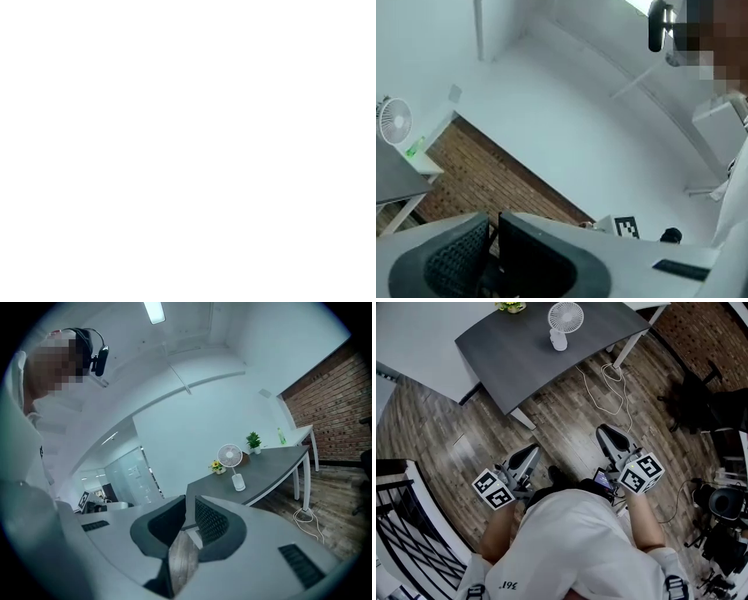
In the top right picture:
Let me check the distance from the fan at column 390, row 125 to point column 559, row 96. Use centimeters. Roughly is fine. About 212 centimeters, straight-line.
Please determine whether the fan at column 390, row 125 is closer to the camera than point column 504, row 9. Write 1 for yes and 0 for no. 1
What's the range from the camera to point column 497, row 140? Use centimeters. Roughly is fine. It's about 189 centimeters away.
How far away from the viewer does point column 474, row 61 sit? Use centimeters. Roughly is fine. Close to 172 centimeters.
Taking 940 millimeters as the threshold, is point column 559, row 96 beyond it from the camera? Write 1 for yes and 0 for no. 1
